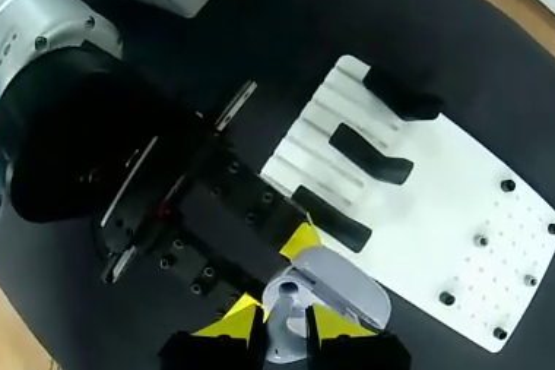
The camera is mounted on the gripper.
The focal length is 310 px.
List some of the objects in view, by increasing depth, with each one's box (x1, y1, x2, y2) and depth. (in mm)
1. black plastic part: [292, 186, 372, 253], 224 mm
2. black plastic part: [329, 123, 413, 186], 225 mm
3. black plastic part: [362, 67, 443, 121], 234 mm

